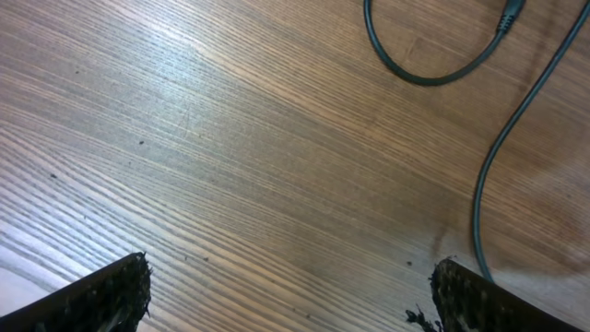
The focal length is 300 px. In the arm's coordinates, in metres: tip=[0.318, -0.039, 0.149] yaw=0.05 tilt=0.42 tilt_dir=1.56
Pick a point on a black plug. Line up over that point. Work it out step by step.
Black plug: pixel (511, 15)
Where the gripper would land: (288, 199)
Error right in the picture ≈ 0.186 m
Error up in the picture ≈ 0.158 m
Picture right, in the arm's axes = (cos(yaw), sin(yaw)) = (cos(0.05), sin(0.05)) = (0.999, 0.050)
Picture up, in the arm's axes = (-sin(yaw), cos(yaw)) = (-0.050, 0.999)
Move = error right × picture right + error up × picture up = 0.186 × (0.999, 0.050) + 0.158 × (-0.050, 0.999) = (0.178, 0.167) m
Target = tip + move = (0.318, -0.039) + (0.178, 0.167) = (0.496, 0.128) m
Length of the move = √(0.178² + 0.167²) = 0.244 m
Lined up before the move (within 0.02 m)? 0.244 ≥ 0.02, so no
